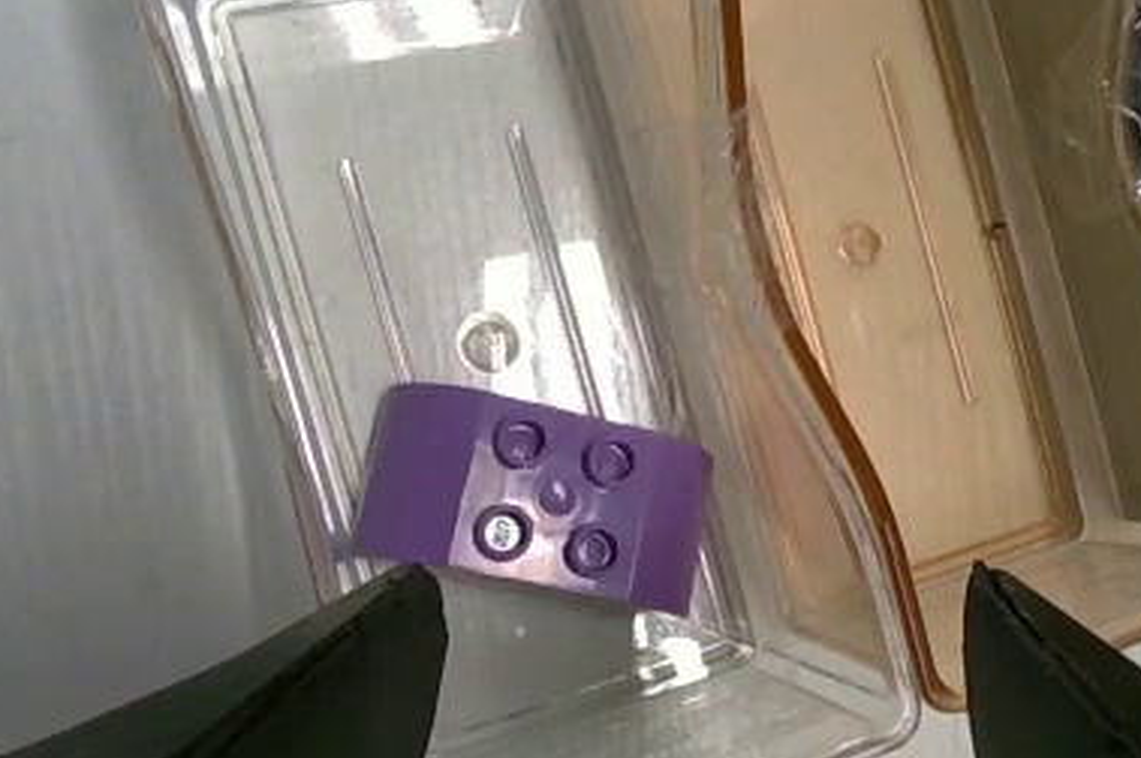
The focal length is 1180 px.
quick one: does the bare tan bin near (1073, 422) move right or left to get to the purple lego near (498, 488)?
Left.
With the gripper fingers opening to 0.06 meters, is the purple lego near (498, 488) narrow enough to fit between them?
Yes.
